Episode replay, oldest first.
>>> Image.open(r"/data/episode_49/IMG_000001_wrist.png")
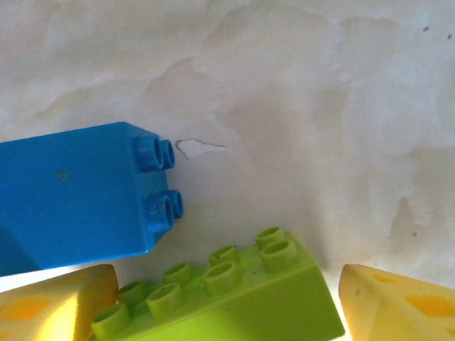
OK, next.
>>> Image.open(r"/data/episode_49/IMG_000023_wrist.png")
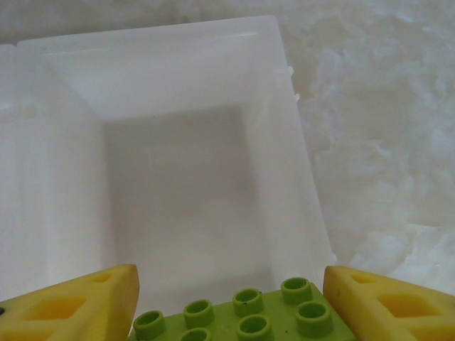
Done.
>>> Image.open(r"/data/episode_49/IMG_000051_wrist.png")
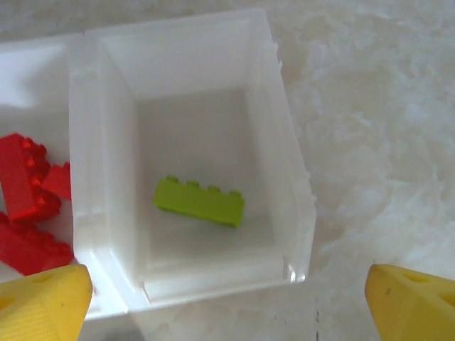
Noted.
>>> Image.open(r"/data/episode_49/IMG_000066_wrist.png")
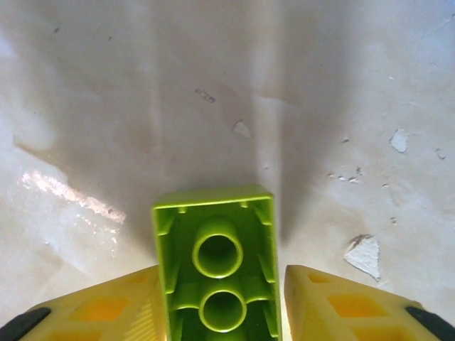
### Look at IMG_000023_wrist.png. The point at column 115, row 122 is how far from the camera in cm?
19.4 centimeters.

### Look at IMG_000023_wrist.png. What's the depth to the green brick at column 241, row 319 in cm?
7.4 centimeters.

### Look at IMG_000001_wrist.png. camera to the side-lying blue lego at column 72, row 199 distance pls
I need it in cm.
6.5 centimeters.

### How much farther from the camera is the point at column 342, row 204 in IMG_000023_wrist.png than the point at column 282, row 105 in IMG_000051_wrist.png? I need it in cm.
3.1 centimeters.

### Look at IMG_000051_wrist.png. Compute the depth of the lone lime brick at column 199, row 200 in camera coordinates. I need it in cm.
19.7 centimeters.

